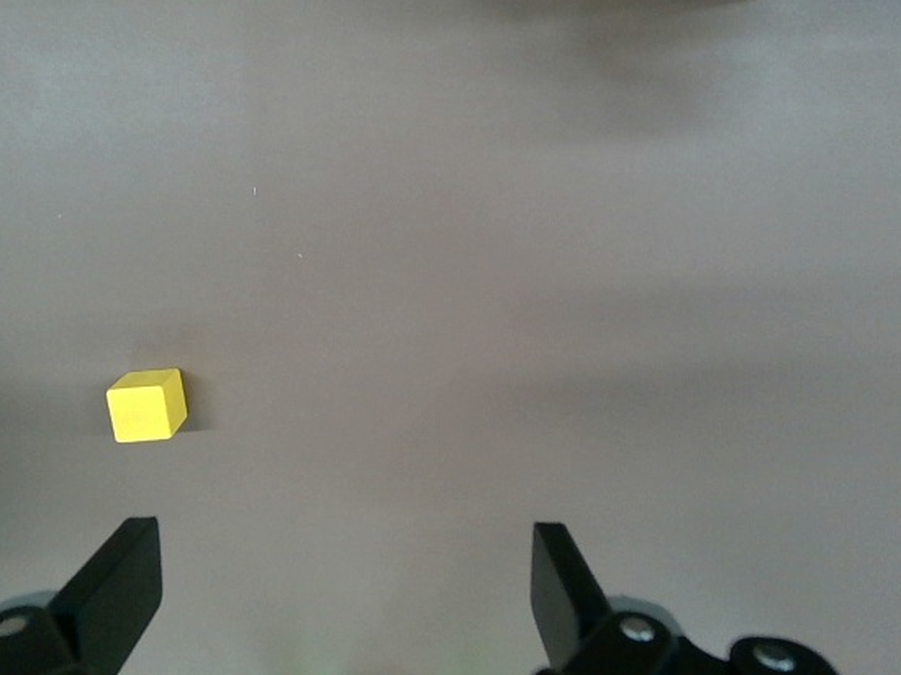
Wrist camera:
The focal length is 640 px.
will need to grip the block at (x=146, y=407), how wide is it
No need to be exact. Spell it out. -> Six centimetres.
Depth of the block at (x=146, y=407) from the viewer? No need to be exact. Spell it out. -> Fifty-four centimetres.
